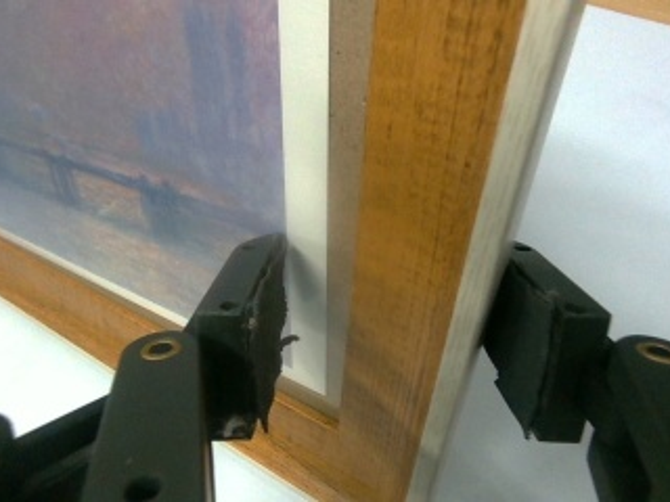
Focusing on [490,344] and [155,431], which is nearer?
[155,431]

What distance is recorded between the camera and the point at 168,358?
0.06m

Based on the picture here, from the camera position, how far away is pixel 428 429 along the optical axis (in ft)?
0.27

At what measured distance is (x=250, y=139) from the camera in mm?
83

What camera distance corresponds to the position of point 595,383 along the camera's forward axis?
0.225ft

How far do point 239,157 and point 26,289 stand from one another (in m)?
0.15

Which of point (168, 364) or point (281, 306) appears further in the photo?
point (281, 306)

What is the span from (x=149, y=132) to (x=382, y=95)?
58mm

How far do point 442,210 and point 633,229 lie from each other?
0.15 metres

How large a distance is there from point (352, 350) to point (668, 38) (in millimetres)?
262

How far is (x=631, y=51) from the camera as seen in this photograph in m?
0.23

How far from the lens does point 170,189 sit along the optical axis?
101mm

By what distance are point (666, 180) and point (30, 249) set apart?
25.6 cm

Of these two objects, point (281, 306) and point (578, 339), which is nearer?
point (578, 339)

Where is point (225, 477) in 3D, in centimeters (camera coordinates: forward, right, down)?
(14.7, -3.6, 7.4)

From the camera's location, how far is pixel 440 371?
0.08 metres

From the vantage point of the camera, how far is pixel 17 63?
113 millimetres

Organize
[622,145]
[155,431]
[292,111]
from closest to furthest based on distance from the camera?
[155,431] < [292,111] < [622,145]

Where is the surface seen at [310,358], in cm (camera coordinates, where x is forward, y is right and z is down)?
(9.5, -0.5, 2.3)

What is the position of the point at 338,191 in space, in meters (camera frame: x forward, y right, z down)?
(0.072, 0.001, -0.009)

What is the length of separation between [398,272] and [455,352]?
17 mm

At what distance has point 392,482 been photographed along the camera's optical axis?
0.309 feet

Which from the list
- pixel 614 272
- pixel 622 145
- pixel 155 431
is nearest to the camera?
pixel 155 431
